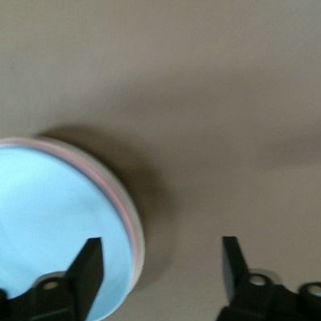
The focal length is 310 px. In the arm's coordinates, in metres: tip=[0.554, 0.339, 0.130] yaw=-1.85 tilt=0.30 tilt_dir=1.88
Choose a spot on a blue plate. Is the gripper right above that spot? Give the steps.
Blue plate: pixel (26, 223)
Where the gripper would land: (203, 166)
Offset right in the image ≈ -0.170 m
Offset up in the image ≈ -0.063 m
Image right, in the arm's axes = (cos(yaw), sin(yaw)) = (cos(-1.85), sin(-1.85)) = (-0.276, -0.961)
Image up, in the arm's axes = (-sin(yaw), cos(yaw)) = (0.961, -0.276)
Move = offset right · image right + offset up · image up = -0.170 · (-0.276, -0.961) + (-0.063) · (0.961, -0.276) = (-0.014, 0.181) m
New position = tip + move = (0.554, 0.339) + (-0.014, 0.181) = (0.540, 0.520) m
Length of the move = √((-0.014)² + 0.181²) = 0.182 m
Lined up (within 0.02 m)? 0.182 ≥ 0.02, so no
